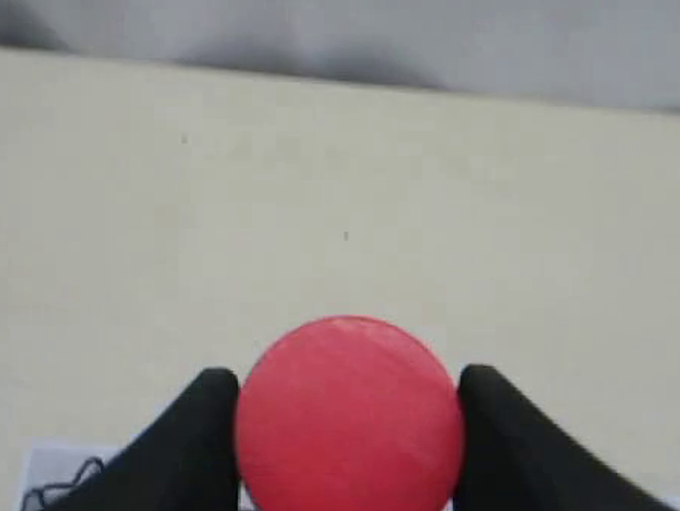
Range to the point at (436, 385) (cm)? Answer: Approximately 10.9 centimetres.
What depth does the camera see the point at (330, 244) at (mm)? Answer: Approximately 361 millimetres.
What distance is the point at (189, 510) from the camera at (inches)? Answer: Approximately 3.3 inches.
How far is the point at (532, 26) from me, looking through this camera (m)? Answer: Approximately 0.362 metres.
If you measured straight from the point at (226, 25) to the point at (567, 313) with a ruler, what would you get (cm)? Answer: Approximately 22.1 centimetres.
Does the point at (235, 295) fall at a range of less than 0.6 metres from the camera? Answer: Yep.
